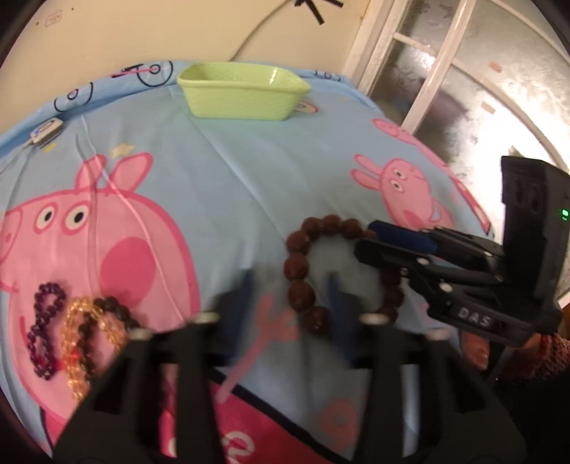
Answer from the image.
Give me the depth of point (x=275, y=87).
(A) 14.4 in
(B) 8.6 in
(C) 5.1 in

(B) 8.6 in

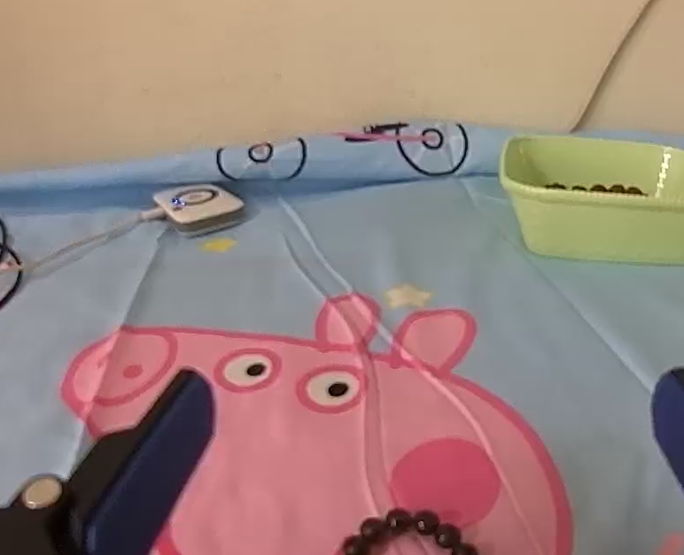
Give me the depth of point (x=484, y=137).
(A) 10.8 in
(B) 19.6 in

(B) 19.6 in

